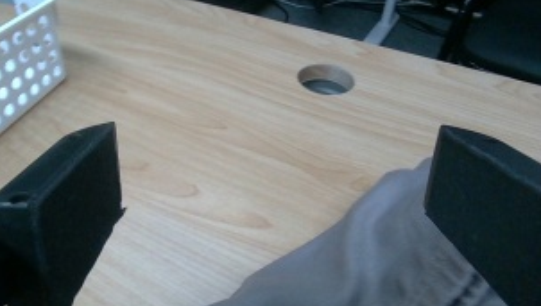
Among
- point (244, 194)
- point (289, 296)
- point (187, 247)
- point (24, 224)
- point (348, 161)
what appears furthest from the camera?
point (348, 161)

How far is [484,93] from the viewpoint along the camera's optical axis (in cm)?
34.2

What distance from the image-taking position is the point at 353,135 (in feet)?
0.967

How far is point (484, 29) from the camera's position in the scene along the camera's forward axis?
0.803 meters

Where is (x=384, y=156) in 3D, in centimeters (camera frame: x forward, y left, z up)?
(28.0, -7.8, -0.2)

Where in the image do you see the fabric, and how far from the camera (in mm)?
(355, 281), 171 mm

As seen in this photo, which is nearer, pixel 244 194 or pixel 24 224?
pixel 24 224

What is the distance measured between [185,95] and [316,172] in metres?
0.129

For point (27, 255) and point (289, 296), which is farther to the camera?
point (289, 296)

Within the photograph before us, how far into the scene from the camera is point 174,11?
0.435 meters

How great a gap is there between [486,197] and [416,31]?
181.5 cm

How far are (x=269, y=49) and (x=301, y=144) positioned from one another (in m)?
0.139

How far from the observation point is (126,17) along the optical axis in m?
0.420

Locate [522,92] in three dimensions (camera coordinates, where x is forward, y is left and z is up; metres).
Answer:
(0.347, -0.212, 0.052)

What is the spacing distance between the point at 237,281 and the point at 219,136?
0.113 meters

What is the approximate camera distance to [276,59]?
0.368 m

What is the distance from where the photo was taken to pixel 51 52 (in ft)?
0.977

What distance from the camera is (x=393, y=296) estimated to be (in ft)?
0.547
